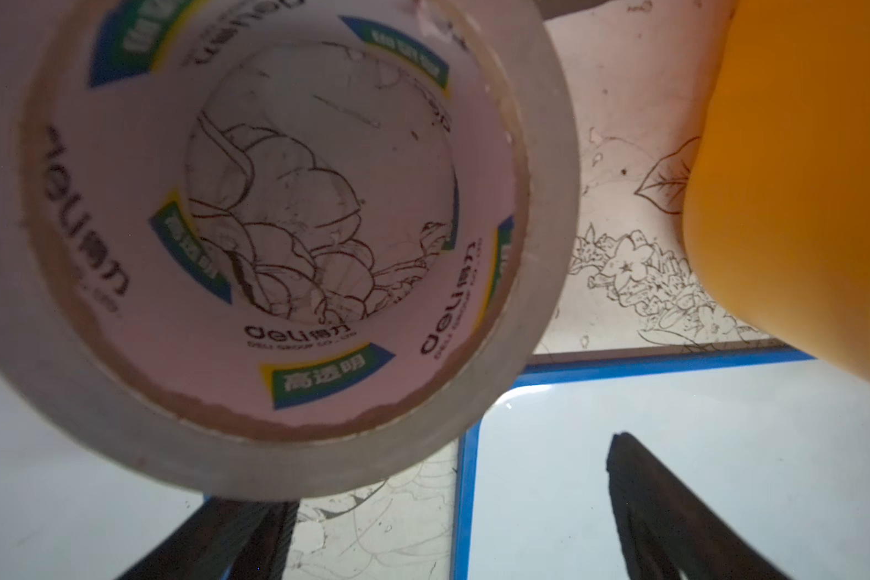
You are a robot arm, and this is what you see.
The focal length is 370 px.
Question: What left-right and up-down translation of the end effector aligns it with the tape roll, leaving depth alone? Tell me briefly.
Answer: Move the gripper 54 millimeters left and 60 millimeters up.

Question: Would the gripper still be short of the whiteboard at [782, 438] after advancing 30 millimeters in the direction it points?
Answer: yes

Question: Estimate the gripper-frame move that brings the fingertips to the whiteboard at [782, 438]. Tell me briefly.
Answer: Move 159 millimeters right, 74 millimeters down and 58 millimeters forward.

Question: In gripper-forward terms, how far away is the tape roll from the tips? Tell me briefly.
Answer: Roughly 39 millimeters.

